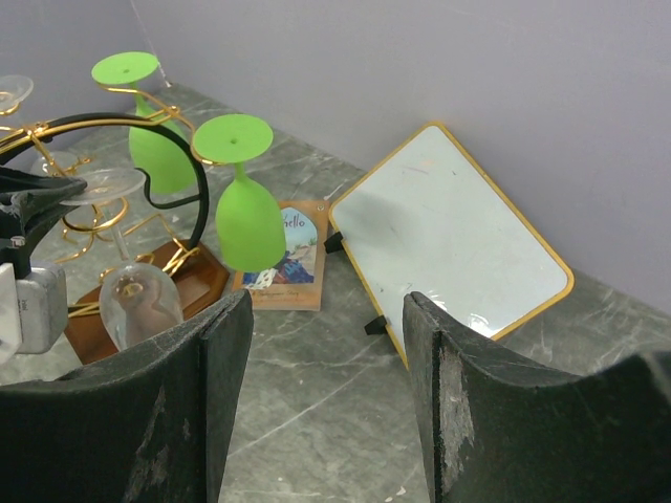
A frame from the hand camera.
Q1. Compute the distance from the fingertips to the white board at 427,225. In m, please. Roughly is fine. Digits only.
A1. 0.40

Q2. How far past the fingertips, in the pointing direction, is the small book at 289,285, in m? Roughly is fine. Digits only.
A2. 0.25

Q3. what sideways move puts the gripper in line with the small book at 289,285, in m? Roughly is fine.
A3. 0.07 left

